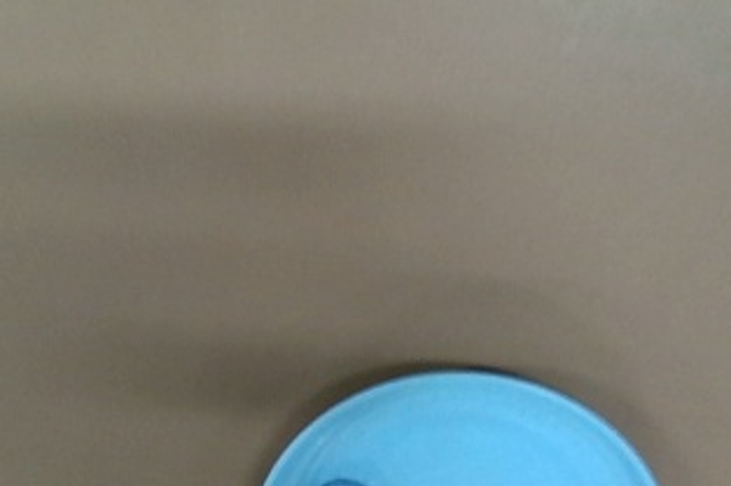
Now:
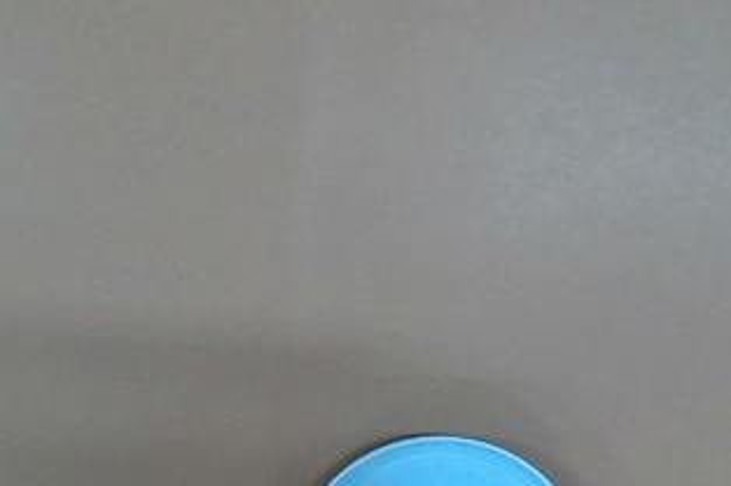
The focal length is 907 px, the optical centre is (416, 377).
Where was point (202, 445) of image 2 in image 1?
[108, 381]
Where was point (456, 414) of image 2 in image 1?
[479, 333]
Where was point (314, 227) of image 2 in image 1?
[250, 45]
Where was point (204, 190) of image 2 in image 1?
out of view
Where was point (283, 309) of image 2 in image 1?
[211, 179]
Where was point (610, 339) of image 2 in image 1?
[719, 218]
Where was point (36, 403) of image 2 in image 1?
out of view
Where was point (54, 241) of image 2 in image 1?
out of view
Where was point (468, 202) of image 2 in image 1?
out of view
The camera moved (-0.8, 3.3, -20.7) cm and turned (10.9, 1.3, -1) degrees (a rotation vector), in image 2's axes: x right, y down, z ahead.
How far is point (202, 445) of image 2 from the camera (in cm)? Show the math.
Same point in image 1: (108, 381)
Lens distortion: small
Without the rotation = (108, 381) rotated by (-10.9, -1.3, 1) degrees = (77, 551)
Shift in x = 77 - 202 = -125 px
Pixels from centre = 77 - 416 = -339 px
Depth = (focal length * move right - pixels from centre * move ahead) / shift = (907 * (-0.8) - (-339) * (-20.7)) / (-125) = (-725.6 - 7017.3) / (-125) = -7742.9 / (-125) = 61.9 cm
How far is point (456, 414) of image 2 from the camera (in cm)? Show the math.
Same point in image 1: (479, 333)
Lens distortion: small
Without the rotation = (479, 333) rotated by (-10.9, -1.3, 1) degrees = (458, 507)
Shift in y = 507 - 414 = 93 px
Pixels from centre = 507 - 377 = 130 px
Depth = (focal length * move down - pixels from centre * move ahead) / shift = (907 * 3.3 - 130 * (-20.7)) / 93 = (2993.1 - (-2691)) / 93 = 5684.1 / 93 = 61.1 cm
